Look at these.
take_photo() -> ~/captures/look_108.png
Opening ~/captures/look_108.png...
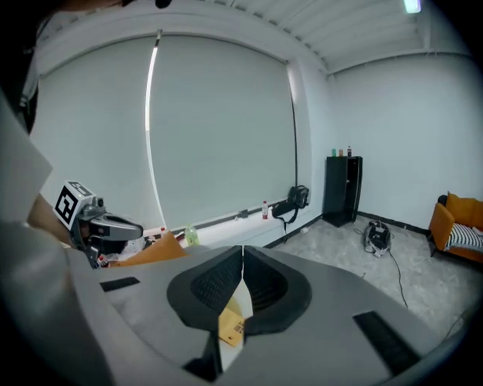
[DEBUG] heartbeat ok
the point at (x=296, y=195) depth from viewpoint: 145.4 cm
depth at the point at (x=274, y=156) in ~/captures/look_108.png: 143.9 cm
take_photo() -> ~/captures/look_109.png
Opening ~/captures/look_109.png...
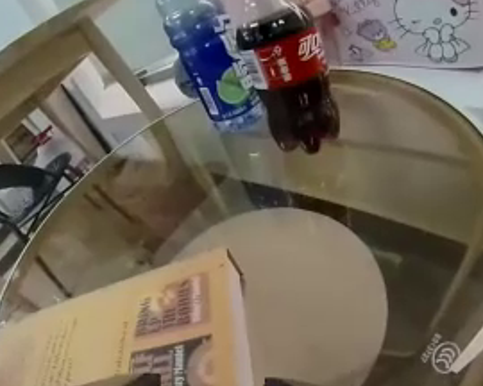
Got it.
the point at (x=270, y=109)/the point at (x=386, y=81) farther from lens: the point at (x=386, y=81)
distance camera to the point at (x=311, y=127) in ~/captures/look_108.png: 134.0 cm
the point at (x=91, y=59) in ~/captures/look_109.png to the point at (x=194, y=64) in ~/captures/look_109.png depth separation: 92.6 cm
